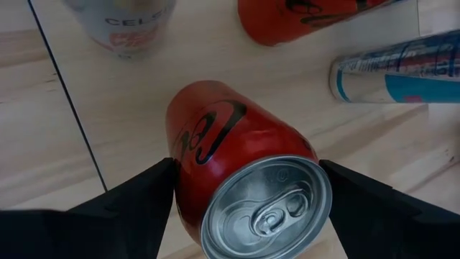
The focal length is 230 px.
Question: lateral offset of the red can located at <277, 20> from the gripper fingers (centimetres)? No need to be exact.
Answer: Right: 2 cm.

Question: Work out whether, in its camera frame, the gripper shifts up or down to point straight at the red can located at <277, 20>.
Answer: Up.

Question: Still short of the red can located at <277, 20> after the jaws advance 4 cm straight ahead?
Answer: Yes.

